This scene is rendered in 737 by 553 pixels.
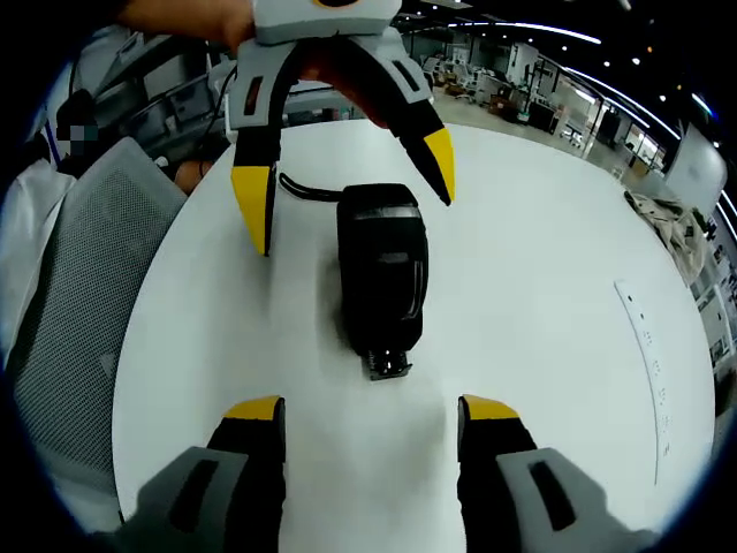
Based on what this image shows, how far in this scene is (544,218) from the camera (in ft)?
0.844

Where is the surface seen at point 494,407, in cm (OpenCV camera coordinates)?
(5.0, 5.1, 8.3)

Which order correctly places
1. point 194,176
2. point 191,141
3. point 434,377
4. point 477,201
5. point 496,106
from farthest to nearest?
point 496,106 → point 191,141 → point 194,176 → point 477,201 → point 434,377

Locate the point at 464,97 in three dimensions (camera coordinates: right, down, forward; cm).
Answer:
(173.9, -355.3, 338.5)

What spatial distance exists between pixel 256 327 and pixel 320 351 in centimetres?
5.5

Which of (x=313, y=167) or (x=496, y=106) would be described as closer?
(x=313, y=167)

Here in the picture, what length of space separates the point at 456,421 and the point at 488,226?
196 mm

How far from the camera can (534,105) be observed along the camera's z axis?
2752mm

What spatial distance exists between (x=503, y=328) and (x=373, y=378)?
4.23 inches

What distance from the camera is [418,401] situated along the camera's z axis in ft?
0.460

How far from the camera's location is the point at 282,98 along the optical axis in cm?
10.1

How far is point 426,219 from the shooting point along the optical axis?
0.782ft

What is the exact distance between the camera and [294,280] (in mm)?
192

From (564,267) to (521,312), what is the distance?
0.102 meters

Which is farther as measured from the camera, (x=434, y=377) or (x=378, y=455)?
(x=434, y=377)

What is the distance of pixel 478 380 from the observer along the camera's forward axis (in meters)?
0.147

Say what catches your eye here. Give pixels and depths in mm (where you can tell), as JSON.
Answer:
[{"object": "grey chair", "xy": [81, 300]}, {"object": "tape measure", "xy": [382, 271], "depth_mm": 111}]

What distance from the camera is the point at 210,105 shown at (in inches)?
30.57
